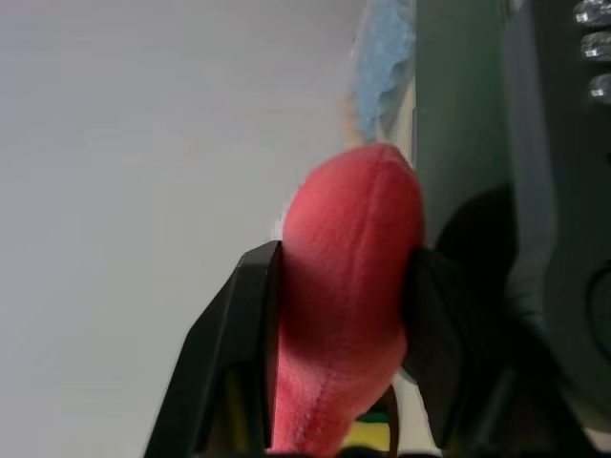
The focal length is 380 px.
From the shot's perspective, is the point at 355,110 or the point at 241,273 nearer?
the point at 241,273

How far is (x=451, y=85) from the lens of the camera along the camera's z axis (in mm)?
145

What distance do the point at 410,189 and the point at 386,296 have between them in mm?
25

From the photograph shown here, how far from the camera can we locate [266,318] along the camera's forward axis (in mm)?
67

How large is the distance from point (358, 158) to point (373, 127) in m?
0.504

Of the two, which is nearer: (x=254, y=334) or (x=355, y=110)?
(x=254, y=334)

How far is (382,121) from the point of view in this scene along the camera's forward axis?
21.66 inches

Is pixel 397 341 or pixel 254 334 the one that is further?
pixel 397 341

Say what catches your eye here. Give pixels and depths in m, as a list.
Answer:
- toy [347,287]: 0.079 m

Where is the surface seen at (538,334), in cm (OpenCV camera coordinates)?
(4.5, 2.0, 7.1)

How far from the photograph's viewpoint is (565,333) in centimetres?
6.9

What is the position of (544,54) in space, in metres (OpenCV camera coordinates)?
(0.058, -0.042, 0.090)

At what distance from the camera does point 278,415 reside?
3.65 inches

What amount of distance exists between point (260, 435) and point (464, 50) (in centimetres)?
14.5

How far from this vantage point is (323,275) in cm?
8.1

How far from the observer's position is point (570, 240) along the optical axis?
2.84 inches

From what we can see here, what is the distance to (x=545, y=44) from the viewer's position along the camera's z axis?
9.0 centimetres
